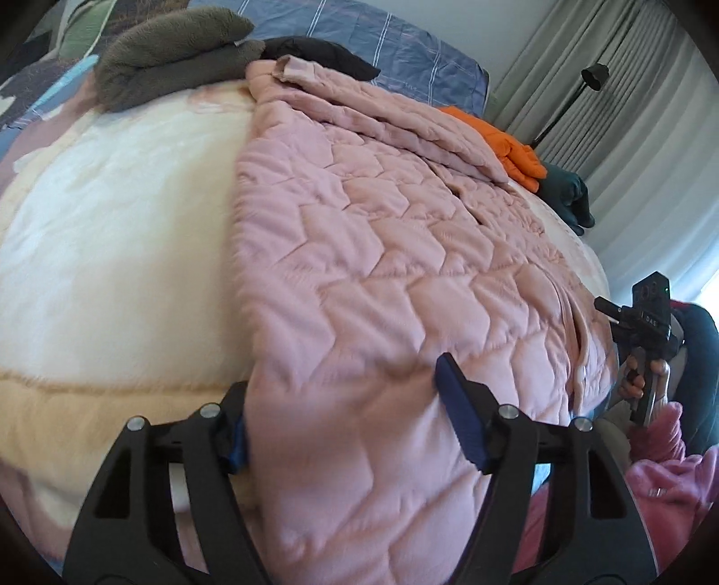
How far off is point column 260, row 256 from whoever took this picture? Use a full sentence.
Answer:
The z-distance from the camera to point column 260, row 256 is 11.5 cm.
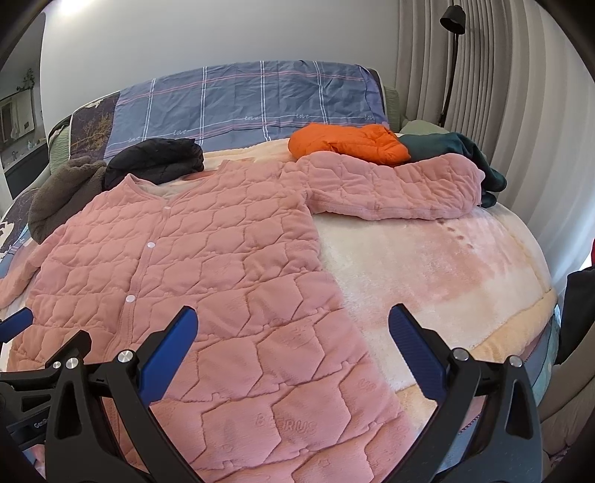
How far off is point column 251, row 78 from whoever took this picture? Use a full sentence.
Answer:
The z-distance from the camera to point column 251, row 78 is 92.4 cm.
